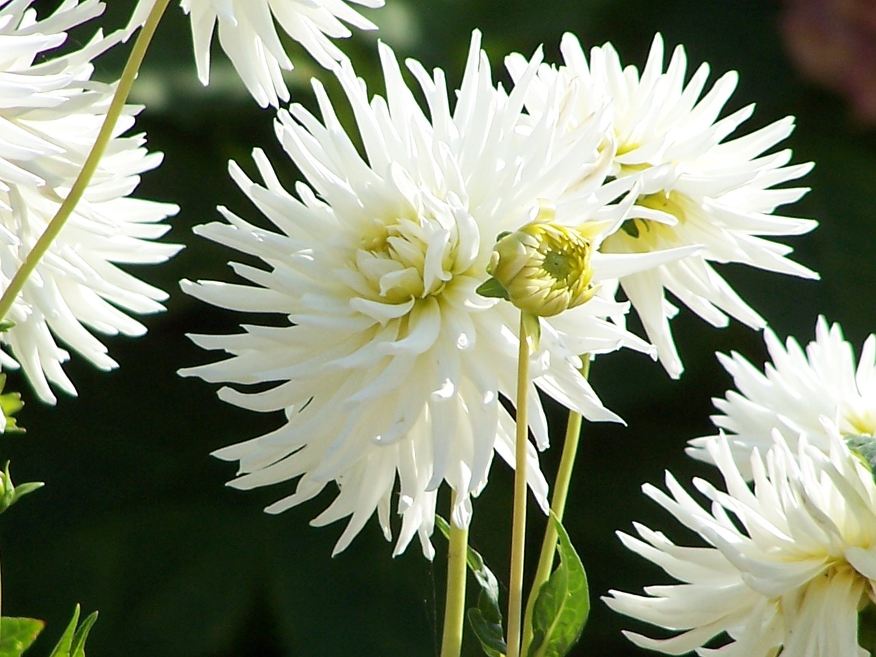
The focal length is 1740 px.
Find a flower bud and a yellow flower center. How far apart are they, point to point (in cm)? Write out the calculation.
Flower bud: at (543, 268), depth ≈ 46.1 cm
Yellow flower center: at (407, 259), depth ≈ 50.4 cm
Difference in the image plane ≈ 3.7 cm
Depth difference = 50.4 - 46.1 = 4.3 cm
Distance = √(difference in the image plane² + depth difference²) = √(3.7² + 4.3²) = 5.7 cm
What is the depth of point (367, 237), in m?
0.508
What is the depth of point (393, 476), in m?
0.525
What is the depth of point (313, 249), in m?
0.500
